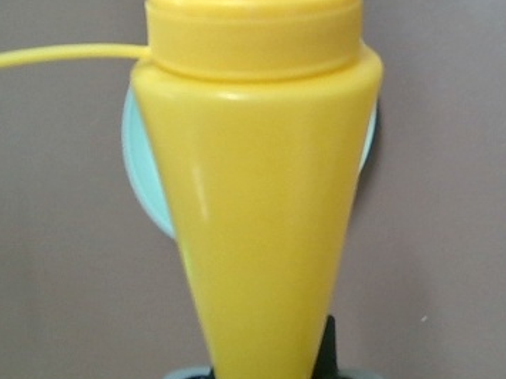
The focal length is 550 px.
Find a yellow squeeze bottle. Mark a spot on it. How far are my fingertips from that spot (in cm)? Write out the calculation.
Where the fingertips would meet: pixel (285, 349), depth ≈ 16.4 cm
Yellow squeeze bottle: pixel (255, 83), depth ≈ 7.6 cm
Ahead = object depth - fingertip depth = 7.6 - 16.4 = -8.8 cm
Right of the fingertips ≈ 0.2 cm
Down from the fingertips ≈ -6.9 cm
Straight-line distance = √(ahead² + right² + down²) = √((-8.8)² + 0.2² + (-6.9)²) = 11.2 cm
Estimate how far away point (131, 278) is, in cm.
43.1
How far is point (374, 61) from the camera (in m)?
0.128
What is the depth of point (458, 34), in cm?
37.2
